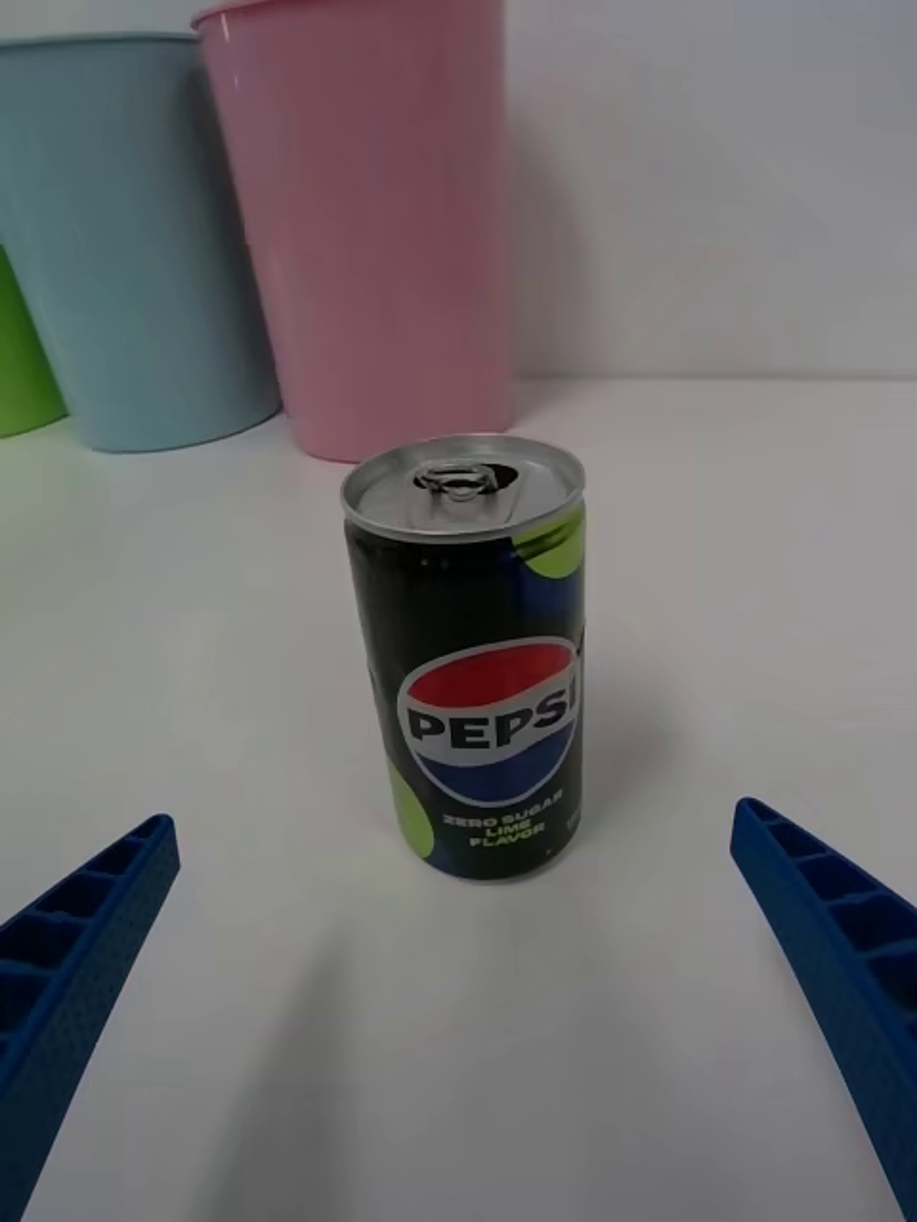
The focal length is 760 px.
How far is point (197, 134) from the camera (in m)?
0.432
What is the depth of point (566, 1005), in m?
0.167
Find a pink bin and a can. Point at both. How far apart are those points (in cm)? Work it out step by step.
Pink bin: at (371, 180), depth ≈ 36.5 cm
Can: at (469, 587), depth ≈ 14.6 cm
Offset across the image ≈ 21.3 cm
Depth offset = 36.5 - 14.6 = 21.9 cm
Straight-line distance = sqrt(offset across the image^2 + depth offset^2) = sqrt(21.3^2 + 21.9^2) = 30.5 cm
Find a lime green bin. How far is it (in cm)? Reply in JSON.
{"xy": [39, 401], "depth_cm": 56.3}
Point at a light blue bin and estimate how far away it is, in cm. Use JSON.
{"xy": [119, 214], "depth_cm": 42.5}
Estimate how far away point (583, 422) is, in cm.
47.9
